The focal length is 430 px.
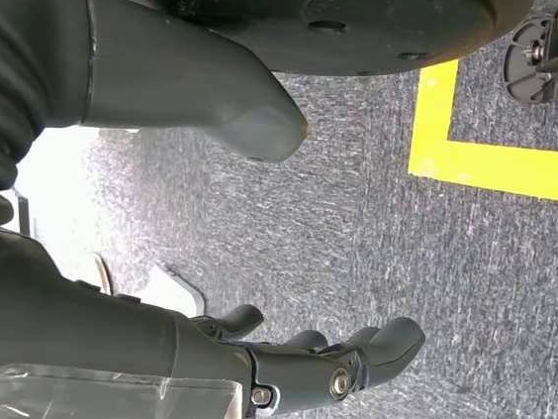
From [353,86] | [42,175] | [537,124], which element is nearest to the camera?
[537,124]

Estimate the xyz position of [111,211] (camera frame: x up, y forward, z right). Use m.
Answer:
(-0.007, 1.250, -0.477)

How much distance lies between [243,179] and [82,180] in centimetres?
76.9

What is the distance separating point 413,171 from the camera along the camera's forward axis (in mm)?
574

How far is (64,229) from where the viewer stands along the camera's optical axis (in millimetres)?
1522

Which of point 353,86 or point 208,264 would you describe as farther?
point 208,264

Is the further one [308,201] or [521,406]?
[308,201]

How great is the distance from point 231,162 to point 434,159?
16.69 inches

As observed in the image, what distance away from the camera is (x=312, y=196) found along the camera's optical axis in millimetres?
708

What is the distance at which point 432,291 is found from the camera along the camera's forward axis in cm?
56.6

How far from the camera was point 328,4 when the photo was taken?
0.081 meters

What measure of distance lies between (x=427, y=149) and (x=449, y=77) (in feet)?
0.302

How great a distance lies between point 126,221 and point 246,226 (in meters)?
0.503

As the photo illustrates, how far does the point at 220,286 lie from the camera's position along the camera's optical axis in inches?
35.76

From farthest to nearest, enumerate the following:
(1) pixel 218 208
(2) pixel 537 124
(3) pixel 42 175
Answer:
(3) pixel 42 175, (1) pixel 218 208, (2) pixel 537 124

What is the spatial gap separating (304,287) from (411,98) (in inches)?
14.06

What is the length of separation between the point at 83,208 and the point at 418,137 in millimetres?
1152

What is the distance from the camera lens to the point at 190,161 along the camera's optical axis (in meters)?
0.950

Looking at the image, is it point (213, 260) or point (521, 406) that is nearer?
point (521, 406)

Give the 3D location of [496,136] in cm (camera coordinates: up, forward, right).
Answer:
(8.7, 49.4, 25.9)

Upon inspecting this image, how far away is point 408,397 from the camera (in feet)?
1.988

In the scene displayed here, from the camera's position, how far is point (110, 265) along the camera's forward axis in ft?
4.214

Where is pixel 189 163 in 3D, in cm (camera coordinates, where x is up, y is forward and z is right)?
(9.9, 95.4, -19.5)
